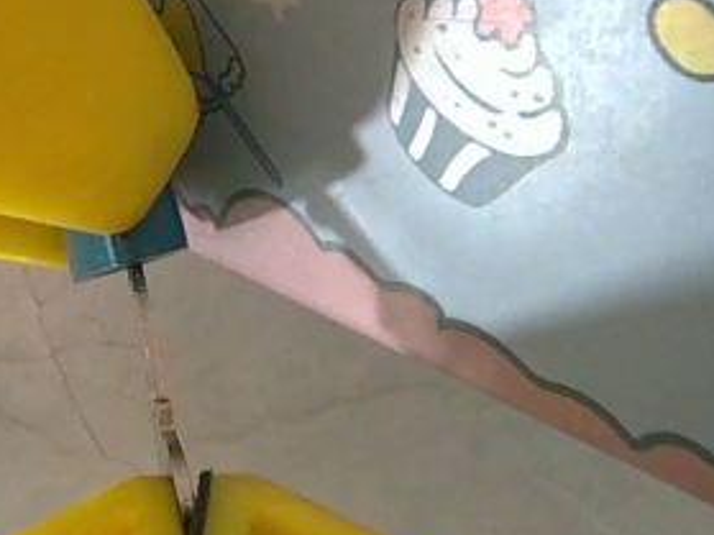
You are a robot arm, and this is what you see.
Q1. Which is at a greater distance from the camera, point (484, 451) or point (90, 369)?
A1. Point (90, 369).

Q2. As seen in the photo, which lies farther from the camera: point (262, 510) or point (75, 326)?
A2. Probably point (75, 326).

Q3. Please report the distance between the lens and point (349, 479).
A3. Roughly 17.9 centimeters.

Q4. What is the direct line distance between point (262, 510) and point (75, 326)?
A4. ~14.1 centimeters

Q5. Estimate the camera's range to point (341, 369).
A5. 19.1 centimeters.

